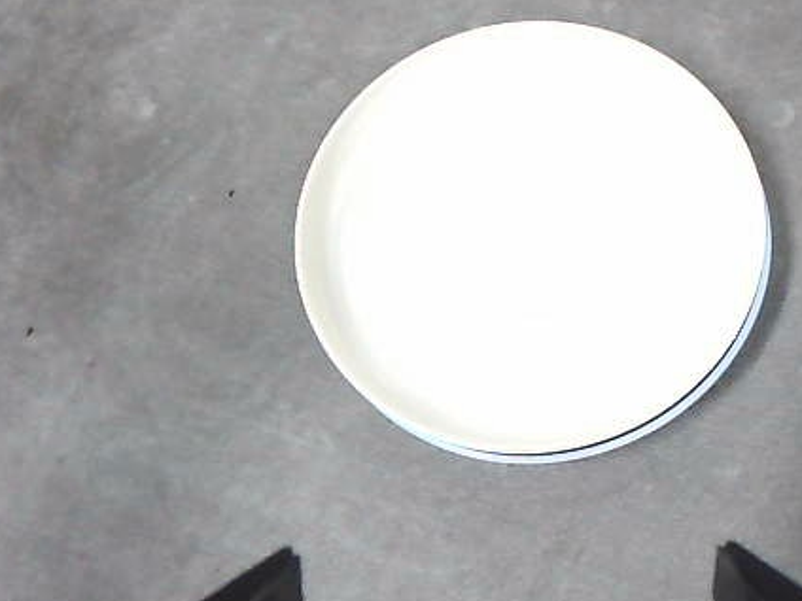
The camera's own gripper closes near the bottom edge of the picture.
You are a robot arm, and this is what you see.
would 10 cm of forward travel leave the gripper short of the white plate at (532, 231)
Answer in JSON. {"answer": true}
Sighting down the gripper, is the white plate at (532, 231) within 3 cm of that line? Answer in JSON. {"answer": true}
